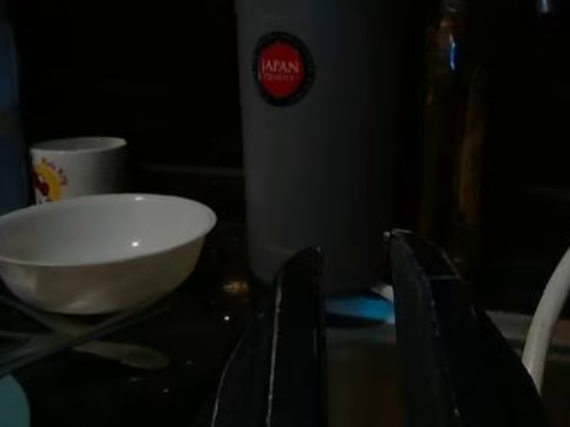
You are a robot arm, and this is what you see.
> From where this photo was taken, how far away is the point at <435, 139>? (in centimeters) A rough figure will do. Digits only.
43
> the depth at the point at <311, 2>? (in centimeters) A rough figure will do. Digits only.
37
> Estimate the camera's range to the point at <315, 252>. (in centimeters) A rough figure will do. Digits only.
10
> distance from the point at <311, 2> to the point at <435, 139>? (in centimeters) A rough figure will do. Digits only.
14
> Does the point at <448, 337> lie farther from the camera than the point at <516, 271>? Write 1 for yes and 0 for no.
0
